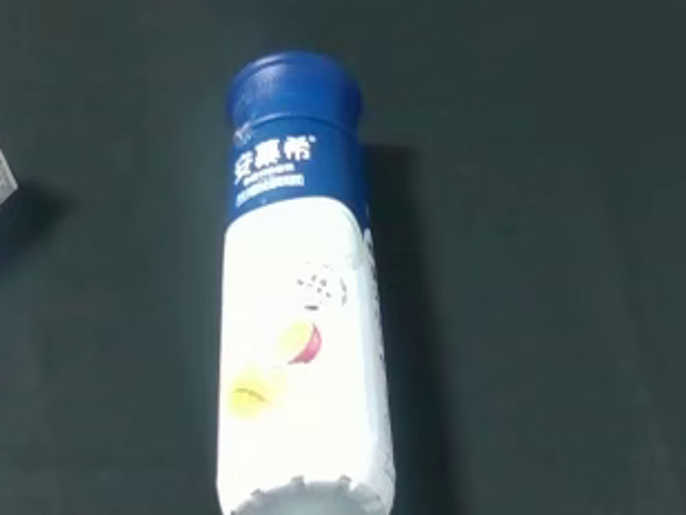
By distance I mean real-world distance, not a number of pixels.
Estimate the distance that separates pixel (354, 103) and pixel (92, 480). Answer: 16.0 cm
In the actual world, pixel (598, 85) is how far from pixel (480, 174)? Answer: 7.1 cm
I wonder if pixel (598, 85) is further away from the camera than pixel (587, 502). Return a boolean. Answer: true
